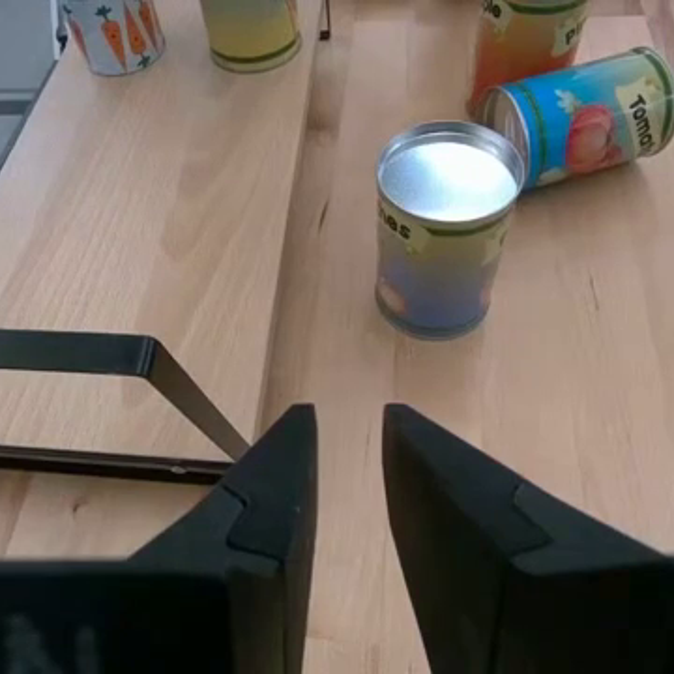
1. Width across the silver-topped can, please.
6.0 cm
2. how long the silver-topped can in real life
11.6 cm
